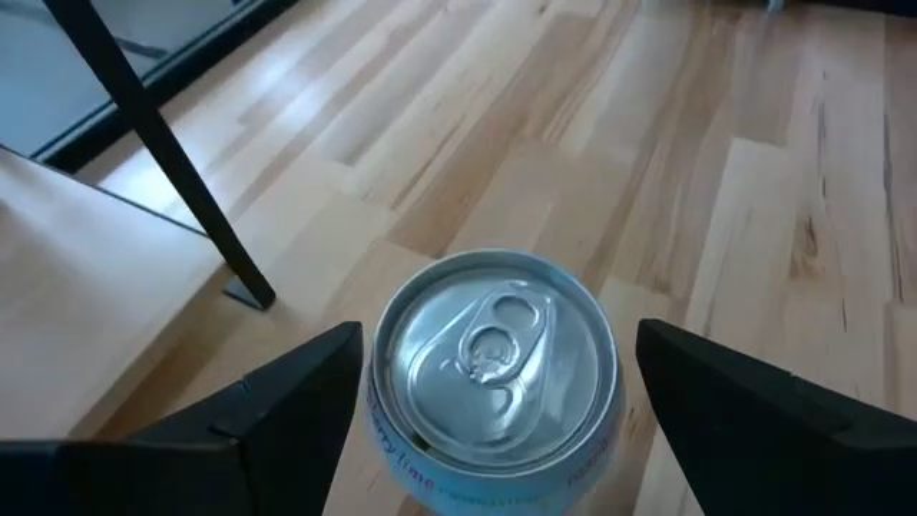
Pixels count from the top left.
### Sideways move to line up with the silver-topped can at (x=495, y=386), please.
Left: 0.3cm.

